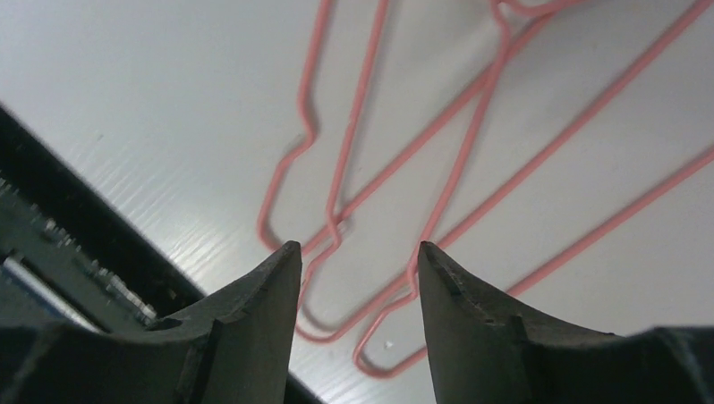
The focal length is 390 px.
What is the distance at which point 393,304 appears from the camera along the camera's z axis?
235mm

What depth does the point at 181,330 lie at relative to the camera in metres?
0.068

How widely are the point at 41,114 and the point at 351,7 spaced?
18.8cm

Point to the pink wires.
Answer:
(467,147)

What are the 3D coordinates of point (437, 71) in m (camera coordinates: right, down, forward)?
(0.039, -0.063, 0.185)

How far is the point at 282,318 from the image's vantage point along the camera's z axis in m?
0.113

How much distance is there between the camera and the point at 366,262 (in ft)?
0.747

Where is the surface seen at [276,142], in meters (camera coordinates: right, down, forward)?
(-0.043, -0.032, 0.209)

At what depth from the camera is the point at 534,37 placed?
0.174 metres

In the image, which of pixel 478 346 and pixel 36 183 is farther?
pixel 36 183

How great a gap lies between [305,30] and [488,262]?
6.15 inches

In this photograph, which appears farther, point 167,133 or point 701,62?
point 167,133

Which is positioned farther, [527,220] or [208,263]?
[208,263]

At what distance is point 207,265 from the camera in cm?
24.5

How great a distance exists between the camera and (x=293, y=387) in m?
0.274

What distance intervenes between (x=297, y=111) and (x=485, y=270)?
0.448 ft

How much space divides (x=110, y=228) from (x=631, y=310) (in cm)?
32.0

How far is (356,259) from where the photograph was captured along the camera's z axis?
0.228 metres
